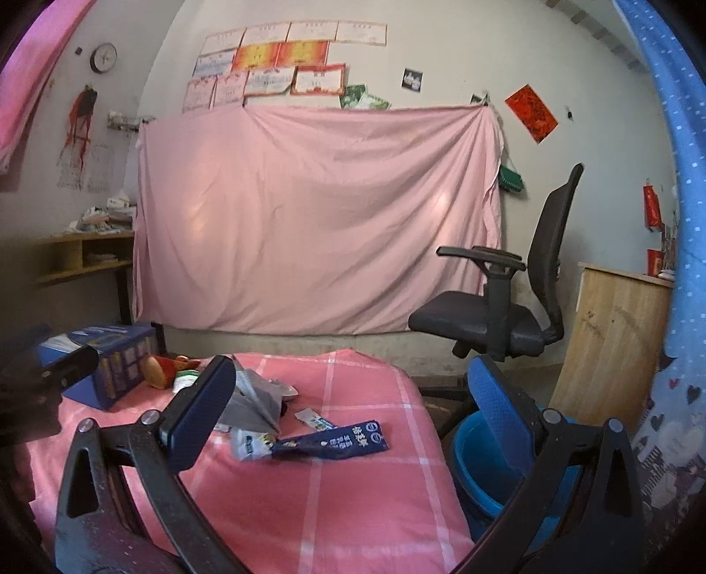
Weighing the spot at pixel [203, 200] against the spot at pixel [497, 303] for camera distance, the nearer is the spot at pixel [497, 303].
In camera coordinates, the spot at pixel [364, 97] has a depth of 113.7 centimeters.
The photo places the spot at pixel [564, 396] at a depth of 57.4 centimeters.
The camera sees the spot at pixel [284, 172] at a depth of 117.1 centimeters.
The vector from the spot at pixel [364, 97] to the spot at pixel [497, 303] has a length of 115.9 centimeters.
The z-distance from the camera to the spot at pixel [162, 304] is 118.7 centimeters.
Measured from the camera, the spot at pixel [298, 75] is 111.2 centimeters away.
